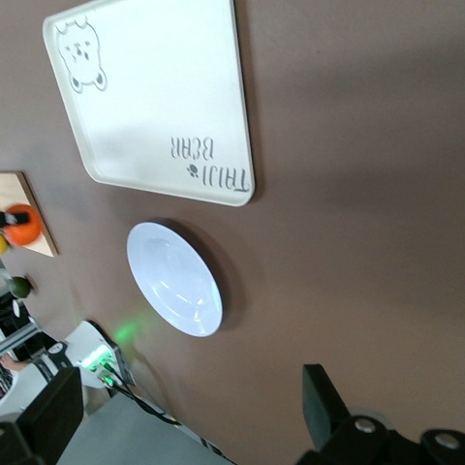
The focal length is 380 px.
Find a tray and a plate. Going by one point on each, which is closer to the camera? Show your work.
Tray: at (148, 75), depth ≈ 49.6 cm
Plate: at (173, 278), depth ≈ 66.6 cm
Comparison: 49.6 < 66.6
Closer: tray
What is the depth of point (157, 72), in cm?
48.3
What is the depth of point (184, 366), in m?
0.83
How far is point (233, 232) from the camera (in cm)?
52.8
